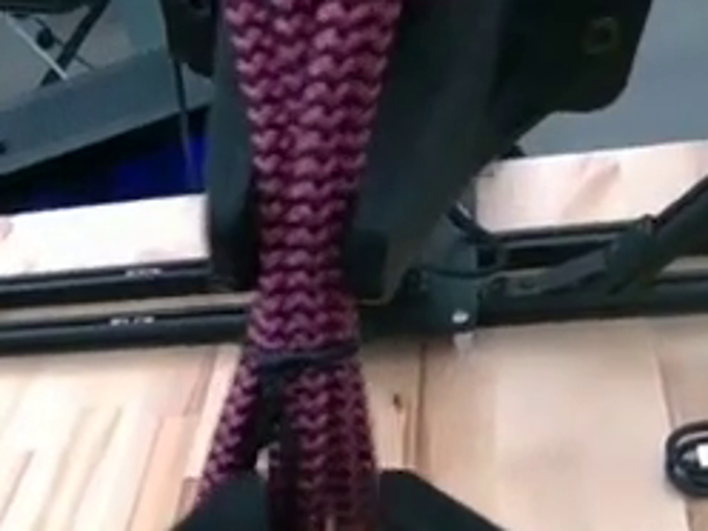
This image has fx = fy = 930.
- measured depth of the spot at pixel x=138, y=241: 75 centimeters.
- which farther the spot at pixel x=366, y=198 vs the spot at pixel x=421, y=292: The spot at pixel x=421, y=292.
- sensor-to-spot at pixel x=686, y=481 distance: 49 centimeters.
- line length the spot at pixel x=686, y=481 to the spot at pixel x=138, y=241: 45 centimeters.
